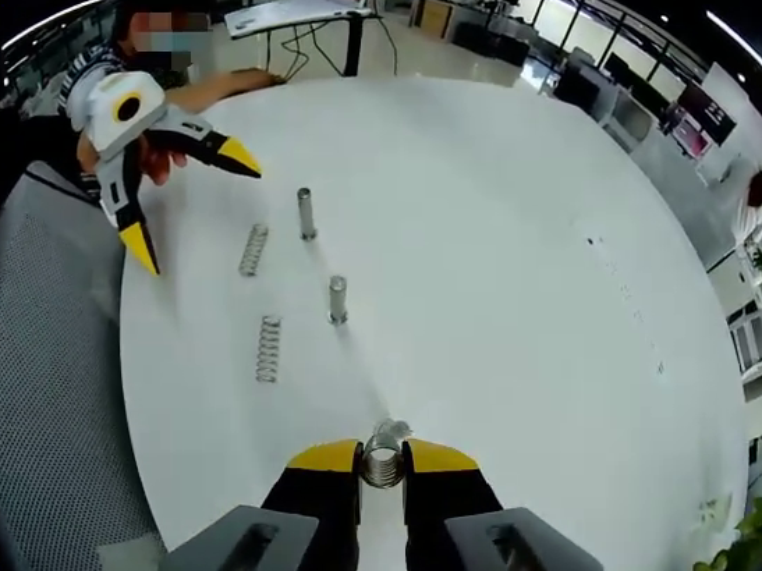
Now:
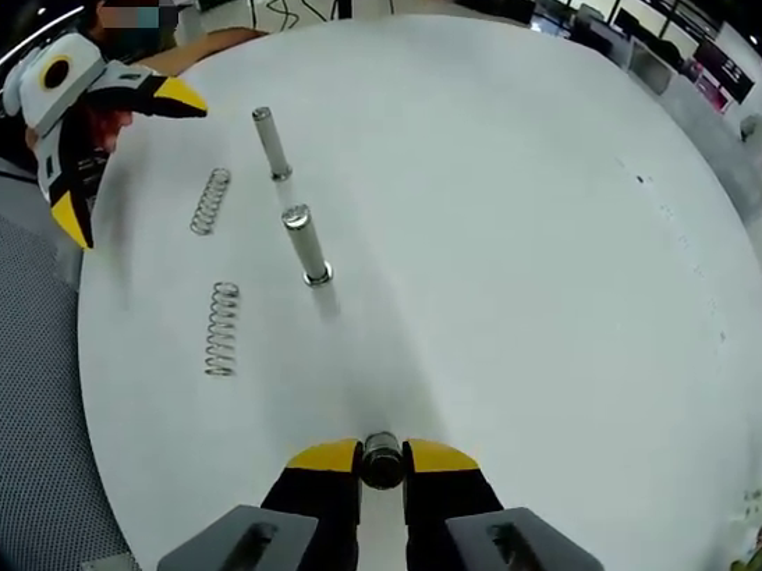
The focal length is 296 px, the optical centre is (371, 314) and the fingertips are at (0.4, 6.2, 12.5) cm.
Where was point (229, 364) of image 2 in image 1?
[273, 374]
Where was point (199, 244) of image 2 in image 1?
[245, 283]
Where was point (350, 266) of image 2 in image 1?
[360, 311]
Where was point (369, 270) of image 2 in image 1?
[373, 315]
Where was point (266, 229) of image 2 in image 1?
[298, 276]
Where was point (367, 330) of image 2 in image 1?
[375, 361]
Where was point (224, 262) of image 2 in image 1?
[266, 300]
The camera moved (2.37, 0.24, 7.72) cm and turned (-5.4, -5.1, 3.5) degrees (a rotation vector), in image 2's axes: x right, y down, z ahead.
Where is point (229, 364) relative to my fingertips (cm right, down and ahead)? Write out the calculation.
In image 1: (273, 374)
Lens distortion: too large to triangulate
Depth by eye ≈ 14.8 cm
Right of the camera ≈ -7.9 cm
Down from the camera ≈ 2.8 cm
From the fingertips = (right, down, depth) - fingertips = (-7.9, 2.8, 14.8) - (0.4, 6.2, 12.5) = (-8.3, -3.4, 2.3) cm
If I closed now, would that point be between the fingertips? no
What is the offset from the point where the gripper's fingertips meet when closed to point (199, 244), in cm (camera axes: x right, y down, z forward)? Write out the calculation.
In image 1: (245, 283)
Lens distortion: too large to triangulate
Depth by eye ≈ 17.3 cm
Right of the camera ≈ -11.7 cm
Down from the camera ≈ -4.7 cm
From the fingertips = (right, down, depth) - fingertips = (-11.7, -4.7, 17.3) - (0.4, 6.2, 12.5) = (-12.1, -10.9, 4.8) cm
If I closed now, would that point be between the fingertips? no
